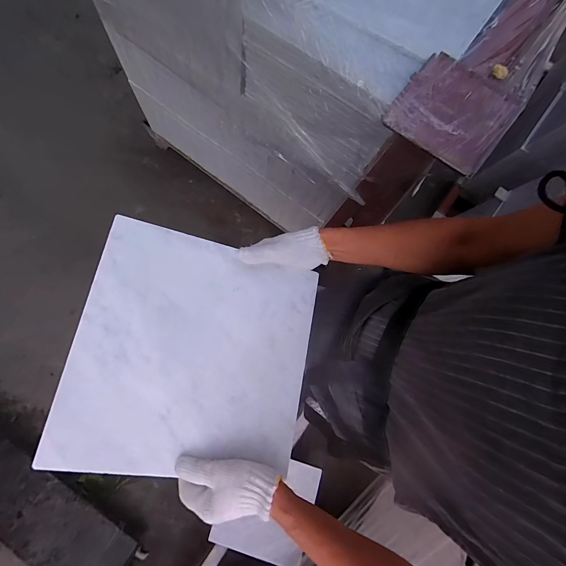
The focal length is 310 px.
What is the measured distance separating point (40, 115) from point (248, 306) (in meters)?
1.691

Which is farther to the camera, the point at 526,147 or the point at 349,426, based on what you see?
the point at 526,147

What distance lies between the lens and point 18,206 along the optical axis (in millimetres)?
1450

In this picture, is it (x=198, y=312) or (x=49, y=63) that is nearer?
(x=198, y=312)

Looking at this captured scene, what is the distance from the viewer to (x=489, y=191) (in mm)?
1059

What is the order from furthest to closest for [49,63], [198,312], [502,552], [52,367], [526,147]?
[49,63]
[52,367]
[526,147]
[198,312]
[502,552]

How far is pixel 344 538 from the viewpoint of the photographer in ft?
1.182

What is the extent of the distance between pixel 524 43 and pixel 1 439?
1.958 m

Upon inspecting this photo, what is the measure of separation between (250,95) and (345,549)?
0.766 meters

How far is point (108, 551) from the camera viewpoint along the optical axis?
1184 millimetres

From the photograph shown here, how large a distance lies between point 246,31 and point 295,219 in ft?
2.000

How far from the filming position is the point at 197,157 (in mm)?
1241

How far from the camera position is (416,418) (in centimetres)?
30.2

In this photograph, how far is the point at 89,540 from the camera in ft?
3.948

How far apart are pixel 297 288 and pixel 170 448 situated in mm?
272

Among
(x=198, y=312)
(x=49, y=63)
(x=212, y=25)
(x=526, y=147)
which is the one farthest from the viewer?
(x=49, y=63)

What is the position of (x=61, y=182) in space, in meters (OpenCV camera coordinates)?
(-1.044, -0.476, 1.443)

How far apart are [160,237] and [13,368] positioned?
1453 mm

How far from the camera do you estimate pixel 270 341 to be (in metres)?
0.464

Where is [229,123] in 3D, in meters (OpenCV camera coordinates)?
(-0.139, -0.417, 0.808)

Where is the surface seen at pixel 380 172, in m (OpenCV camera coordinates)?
(0.179, -0.203, 0.577)

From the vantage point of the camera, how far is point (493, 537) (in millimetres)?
199

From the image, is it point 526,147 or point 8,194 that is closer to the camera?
point 526,147
